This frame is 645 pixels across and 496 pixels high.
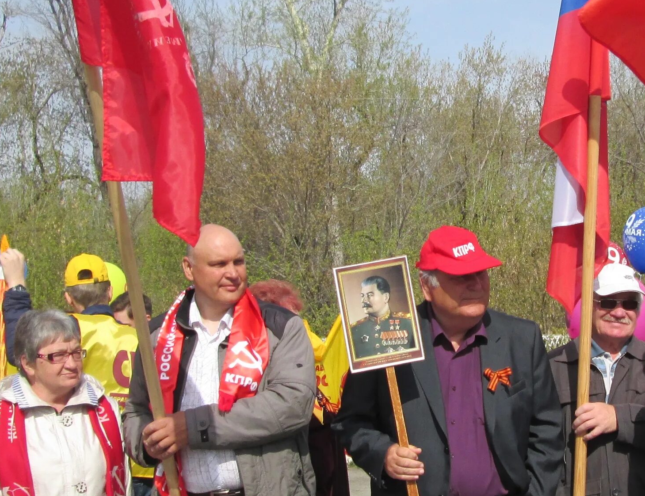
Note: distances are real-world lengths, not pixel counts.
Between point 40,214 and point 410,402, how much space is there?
1762cm

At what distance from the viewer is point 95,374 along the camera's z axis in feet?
19.4

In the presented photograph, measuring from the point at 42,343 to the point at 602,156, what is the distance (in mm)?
2308

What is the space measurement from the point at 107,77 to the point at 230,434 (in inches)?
54.8

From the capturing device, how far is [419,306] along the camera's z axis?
13.6 ft

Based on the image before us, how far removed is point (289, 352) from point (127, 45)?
1308 millimetres

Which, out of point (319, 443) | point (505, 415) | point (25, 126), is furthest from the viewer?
point (25, 126)

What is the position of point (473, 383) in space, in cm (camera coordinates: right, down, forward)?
(56, 50, 382)

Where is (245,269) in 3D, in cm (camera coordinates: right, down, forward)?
(-30, 9, 409)

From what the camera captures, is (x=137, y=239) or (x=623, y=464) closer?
(x=623, y=464)

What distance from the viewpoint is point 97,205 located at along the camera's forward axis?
74.4 ft

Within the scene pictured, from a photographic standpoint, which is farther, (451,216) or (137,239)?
(137,239)

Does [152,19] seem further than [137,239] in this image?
No

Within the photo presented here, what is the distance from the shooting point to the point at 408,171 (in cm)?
2177

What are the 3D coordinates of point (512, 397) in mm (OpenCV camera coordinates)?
(705, 554, 3781)

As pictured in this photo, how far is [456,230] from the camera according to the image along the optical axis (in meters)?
3.94

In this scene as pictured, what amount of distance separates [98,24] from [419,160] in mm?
18239

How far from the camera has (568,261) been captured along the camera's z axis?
170 inches

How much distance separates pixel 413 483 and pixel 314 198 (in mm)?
13855

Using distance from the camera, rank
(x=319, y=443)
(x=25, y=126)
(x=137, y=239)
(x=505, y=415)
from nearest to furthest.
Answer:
(x=505, y=415) → (x=319, y=443) → (x=137, y=239) → (x=25, y=126)

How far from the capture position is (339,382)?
20.6ft

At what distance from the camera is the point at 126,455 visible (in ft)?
14.2

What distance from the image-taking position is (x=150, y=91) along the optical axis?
3.98m
